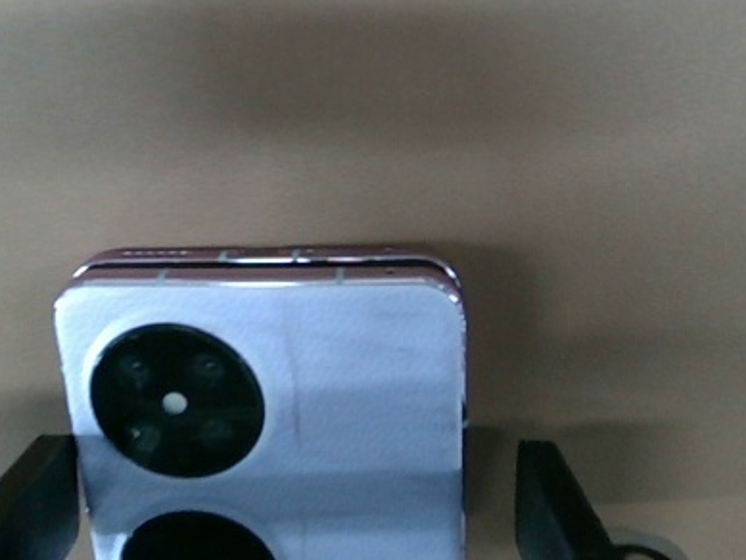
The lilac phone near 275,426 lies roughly 1.3 inches from the fingertips.
